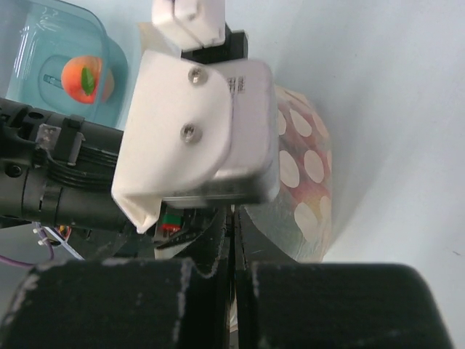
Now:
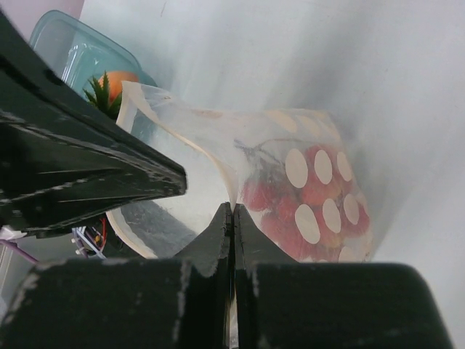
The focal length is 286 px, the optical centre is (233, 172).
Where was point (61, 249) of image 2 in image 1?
[20, 239]
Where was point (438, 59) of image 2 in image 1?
[405, 48]
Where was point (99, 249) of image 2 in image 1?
[64, 238]
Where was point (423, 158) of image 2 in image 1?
[389, 144]
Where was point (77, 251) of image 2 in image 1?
[40, 242]
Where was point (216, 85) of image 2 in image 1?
hidden
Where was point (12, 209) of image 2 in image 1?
moved
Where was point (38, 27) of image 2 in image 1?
out of view
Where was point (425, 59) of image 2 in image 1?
[393, 48]
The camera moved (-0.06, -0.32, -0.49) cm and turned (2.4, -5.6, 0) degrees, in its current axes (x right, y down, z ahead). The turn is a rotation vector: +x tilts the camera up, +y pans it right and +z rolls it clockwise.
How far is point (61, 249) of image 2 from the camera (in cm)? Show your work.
In image 1: (20, 239)
Lens distortion: small
With the camera's turn undone = (20, 239) rotated by (-2.4, 5.6, 0) degrees = (59, 247)
Parallax in x = 59 - 61 = -2 px, too small to triangulate
Depth by eye ≈ 64.8 cm
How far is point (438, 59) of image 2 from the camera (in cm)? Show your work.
In image 1: (405, 48)
Lens distortion: small
With the camera's turn undone = (405, 48) rotated by (-2.4, 5.6, 0) degrees = (442, 54)
Parallax in y = 54 - 59 = -5 px, too small to triangulate
Depth by eye ≈ 30.6 cm
